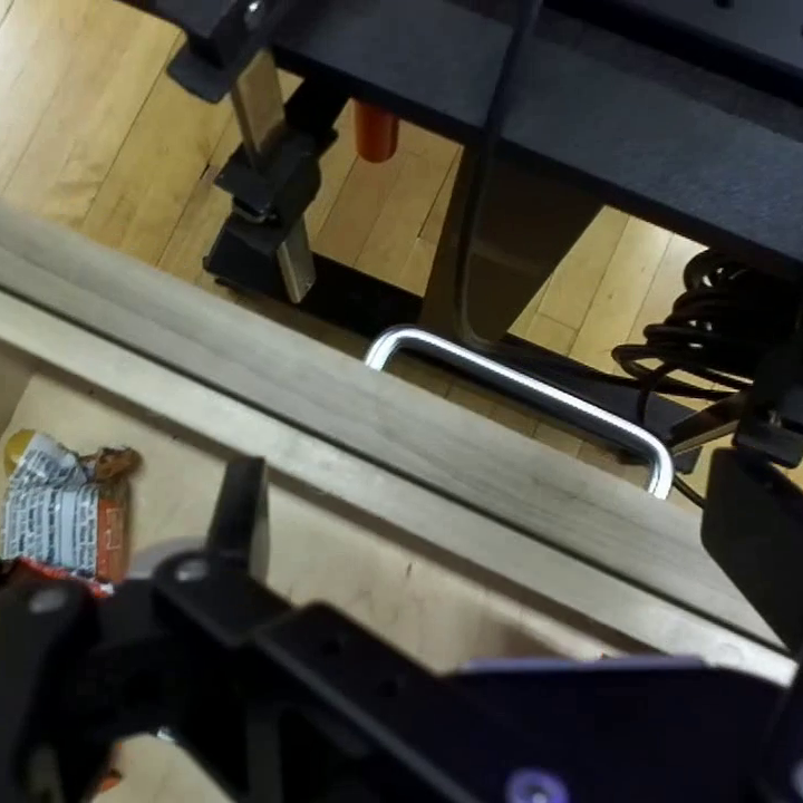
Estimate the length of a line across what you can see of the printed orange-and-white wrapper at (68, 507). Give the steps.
True span ≈ 4.4 cm
Edge pixels: (4, 496), (130, 518)
Span in pixels = √((130 − 4)² + (518 − 496)²) = 128 px
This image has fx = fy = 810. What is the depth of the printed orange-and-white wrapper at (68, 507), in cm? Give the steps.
Depth = focal length × true span / span in pixels = 810 × 4.4 / 128 = 27.8 cm
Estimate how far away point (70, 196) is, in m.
1.071
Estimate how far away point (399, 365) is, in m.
1.017
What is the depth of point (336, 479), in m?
0.214
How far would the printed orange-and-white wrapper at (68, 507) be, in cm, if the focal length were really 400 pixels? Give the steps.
Depth = focal length × true span / span in pixels = 400 × 4.4 / 128 = 13.8 cm
